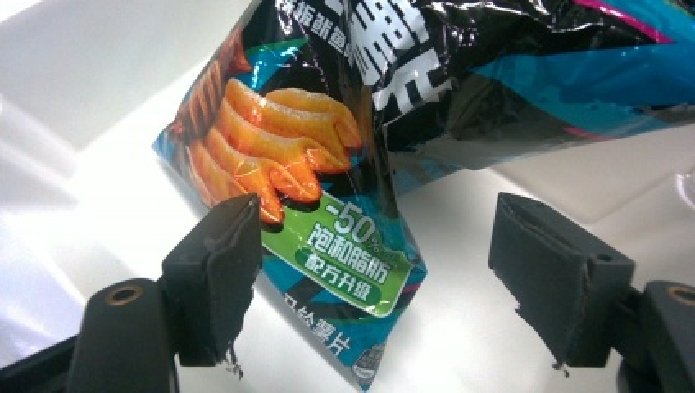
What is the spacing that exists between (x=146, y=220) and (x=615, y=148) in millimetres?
248

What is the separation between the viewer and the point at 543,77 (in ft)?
0.301

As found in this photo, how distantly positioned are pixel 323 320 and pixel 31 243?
0.480ft

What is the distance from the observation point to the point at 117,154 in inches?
8.62

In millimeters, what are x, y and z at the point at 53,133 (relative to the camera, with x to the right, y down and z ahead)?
(-164, -35, 197)

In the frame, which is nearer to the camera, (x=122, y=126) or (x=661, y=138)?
(x=661, y=138)

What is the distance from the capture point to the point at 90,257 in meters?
0.183

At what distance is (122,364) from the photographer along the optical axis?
49 millimetres

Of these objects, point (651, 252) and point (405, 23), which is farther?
point (651, 252)

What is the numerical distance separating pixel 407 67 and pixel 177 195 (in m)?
0.165

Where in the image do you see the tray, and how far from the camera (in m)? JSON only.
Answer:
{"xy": [99, 130], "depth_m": 0.217}

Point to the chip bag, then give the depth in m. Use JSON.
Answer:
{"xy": [328, 238], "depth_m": 0.138}

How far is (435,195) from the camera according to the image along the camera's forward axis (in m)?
0.209

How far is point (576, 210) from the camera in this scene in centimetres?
19.8

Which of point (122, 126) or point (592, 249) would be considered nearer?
point (592, 249)

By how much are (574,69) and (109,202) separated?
9.04 inches

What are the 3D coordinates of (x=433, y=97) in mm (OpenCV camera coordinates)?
(24, -27, 97)

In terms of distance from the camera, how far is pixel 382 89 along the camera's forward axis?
0.316 feet

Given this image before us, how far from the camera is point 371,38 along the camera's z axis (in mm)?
95
